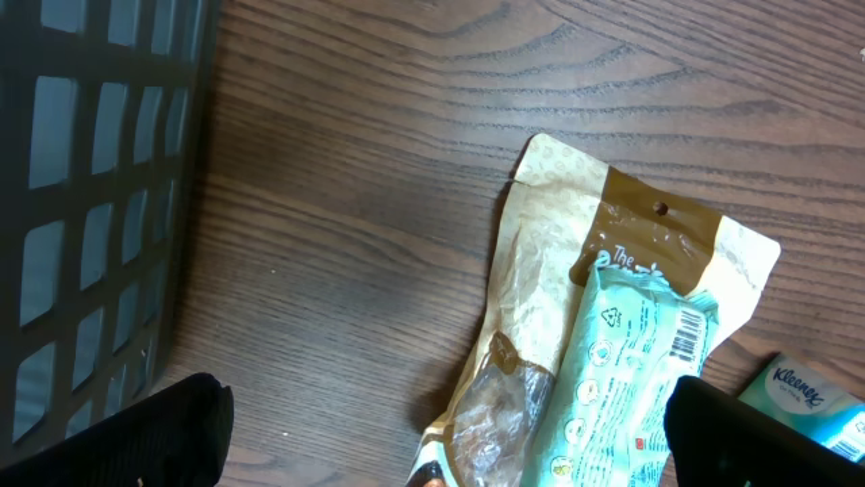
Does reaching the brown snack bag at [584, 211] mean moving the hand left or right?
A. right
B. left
A
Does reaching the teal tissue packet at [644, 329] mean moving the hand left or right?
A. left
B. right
B
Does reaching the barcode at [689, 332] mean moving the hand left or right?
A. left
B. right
B
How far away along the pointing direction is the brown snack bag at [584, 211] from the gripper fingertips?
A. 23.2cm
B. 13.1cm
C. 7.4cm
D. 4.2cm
B
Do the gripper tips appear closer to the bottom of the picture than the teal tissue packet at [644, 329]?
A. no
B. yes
B
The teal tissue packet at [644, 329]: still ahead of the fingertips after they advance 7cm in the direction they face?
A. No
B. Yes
B
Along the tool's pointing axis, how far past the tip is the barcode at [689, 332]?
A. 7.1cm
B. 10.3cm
B
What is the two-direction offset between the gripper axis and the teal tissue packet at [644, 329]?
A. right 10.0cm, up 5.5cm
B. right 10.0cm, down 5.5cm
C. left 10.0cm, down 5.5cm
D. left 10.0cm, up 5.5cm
B
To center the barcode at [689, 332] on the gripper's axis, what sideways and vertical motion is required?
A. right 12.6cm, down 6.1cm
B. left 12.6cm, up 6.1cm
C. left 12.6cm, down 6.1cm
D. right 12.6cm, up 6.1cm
A
